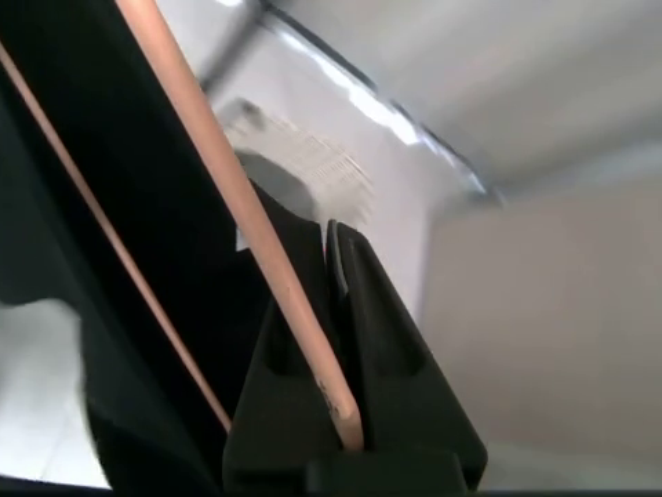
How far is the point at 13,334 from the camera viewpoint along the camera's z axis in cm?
85.4

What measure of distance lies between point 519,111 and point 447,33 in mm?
436

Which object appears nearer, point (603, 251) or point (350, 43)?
point (603, 251)

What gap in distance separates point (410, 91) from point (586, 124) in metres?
0.617

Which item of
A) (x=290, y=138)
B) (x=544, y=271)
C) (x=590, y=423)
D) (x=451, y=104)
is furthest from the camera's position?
(x=451, y=104)

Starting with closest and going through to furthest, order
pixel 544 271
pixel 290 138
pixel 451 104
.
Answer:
1. pixel 290 138
2. pixel 544 271
3. pixel 451 104

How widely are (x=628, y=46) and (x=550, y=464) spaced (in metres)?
1.167

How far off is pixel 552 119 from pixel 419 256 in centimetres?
66.5

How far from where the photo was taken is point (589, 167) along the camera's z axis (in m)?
1.609

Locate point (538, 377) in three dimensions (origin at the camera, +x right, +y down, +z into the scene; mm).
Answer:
(551, 345, 1244)

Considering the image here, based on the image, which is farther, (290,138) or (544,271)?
(544,271)

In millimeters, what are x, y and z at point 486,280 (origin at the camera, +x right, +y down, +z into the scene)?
(490, 103, 1473)

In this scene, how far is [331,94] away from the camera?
156.4 centimetres

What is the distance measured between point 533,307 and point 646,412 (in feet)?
1.190

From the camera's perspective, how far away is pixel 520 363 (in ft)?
4.242

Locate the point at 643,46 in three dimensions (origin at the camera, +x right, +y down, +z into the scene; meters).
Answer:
(0.878, -0.572, 1.336)

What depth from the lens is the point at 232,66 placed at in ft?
4.347

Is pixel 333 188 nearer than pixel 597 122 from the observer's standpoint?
Yes

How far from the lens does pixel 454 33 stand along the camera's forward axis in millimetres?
1385

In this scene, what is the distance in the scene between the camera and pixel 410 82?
158.7 centimetres

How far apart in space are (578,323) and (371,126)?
36.47 inches

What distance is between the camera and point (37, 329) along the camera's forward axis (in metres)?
0.894

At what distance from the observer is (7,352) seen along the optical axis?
0.841 metres
